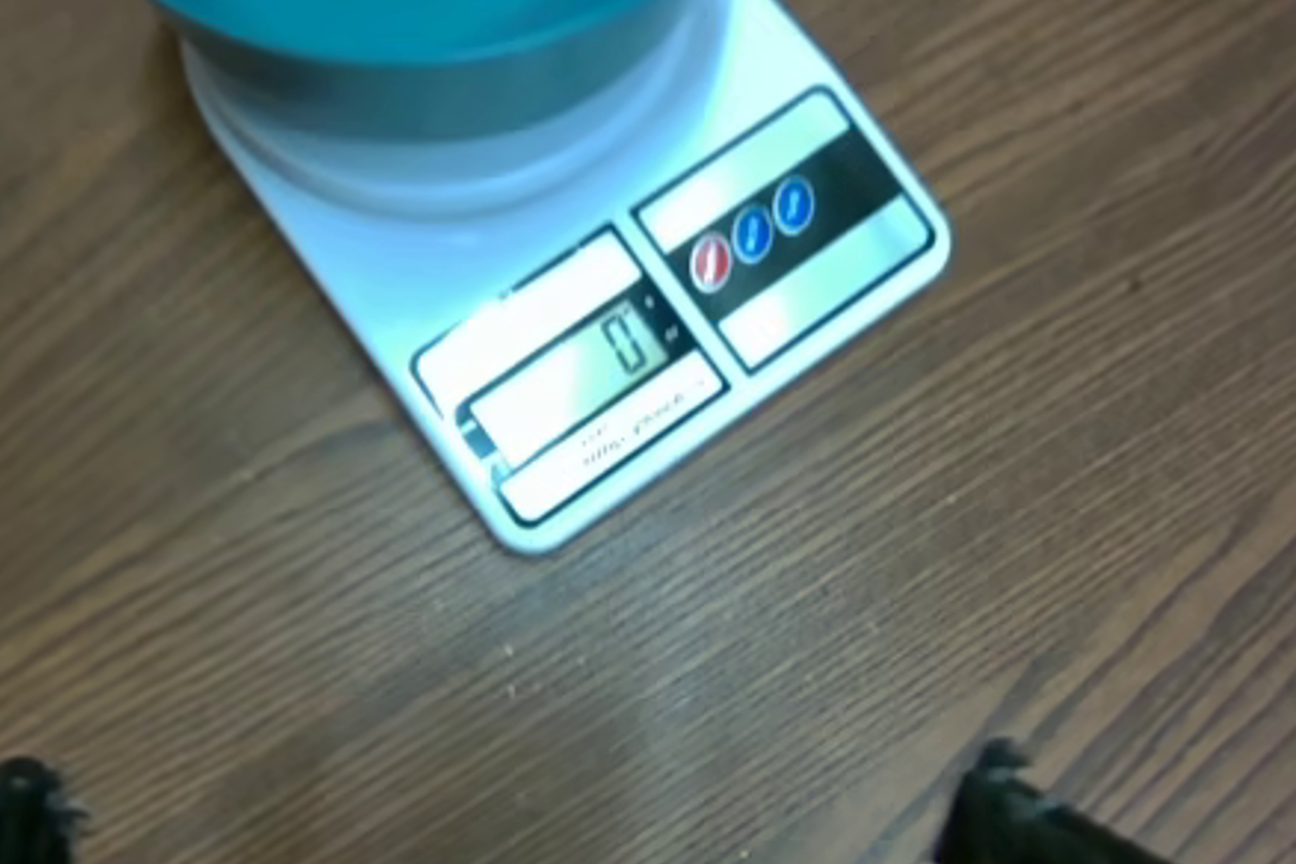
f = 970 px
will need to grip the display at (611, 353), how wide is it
I'd put it at 20mm.
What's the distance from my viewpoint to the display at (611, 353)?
About 256mm.
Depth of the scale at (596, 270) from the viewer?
Somewhere near 258mm.
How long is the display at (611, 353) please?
52mm or so.
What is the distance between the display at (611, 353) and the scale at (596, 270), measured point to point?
Somewhere around 23mm.
